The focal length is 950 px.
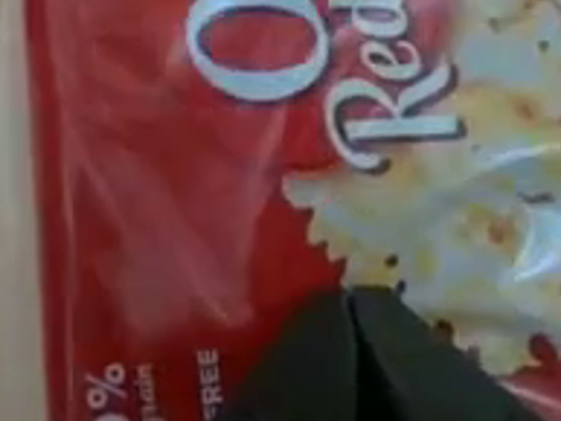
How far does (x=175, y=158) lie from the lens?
0.350 feet

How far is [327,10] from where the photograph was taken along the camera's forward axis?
0.112m

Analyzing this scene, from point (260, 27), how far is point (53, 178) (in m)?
0.029

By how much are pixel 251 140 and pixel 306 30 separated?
1.5cm

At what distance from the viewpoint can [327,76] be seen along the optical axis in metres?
0.111

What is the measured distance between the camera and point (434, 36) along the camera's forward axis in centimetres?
11.5

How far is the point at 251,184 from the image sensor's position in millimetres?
109

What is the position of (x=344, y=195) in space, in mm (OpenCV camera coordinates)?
(7, -2, 112)

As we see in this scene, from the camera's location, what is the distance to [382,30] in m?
0.113

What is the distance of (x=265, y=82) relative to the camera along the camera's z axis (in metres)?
0.109

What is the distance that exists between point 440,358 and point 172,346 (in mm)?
32

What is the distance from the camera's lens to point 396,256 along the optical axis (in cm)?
11.4

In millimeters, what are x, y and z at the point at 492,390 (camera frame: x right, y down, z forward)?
(18, 15, 80)

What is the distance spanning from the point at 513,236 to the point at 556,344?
0.046 ft

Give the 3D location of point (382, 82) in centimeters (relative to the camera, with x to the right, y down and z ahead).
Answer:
(1.2, -1.5, 11.2)

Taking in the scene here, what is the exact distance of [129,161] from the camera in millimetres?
106
